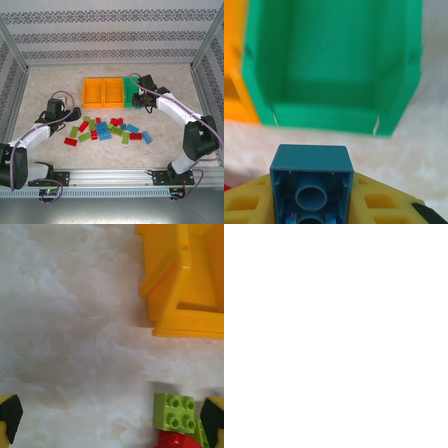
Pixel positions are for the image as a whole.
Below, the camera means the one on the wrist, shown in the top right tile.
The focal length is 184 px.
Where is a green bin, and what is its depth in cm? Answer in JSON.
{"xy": [324, 116], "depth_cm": 16.1}
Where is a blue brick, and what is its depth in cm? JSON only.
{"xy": [312, 180], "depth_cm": 7.2}
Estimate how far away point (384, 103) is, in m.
0.153
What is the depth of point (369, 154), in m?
0.193
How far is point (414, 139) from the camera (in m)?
0.186
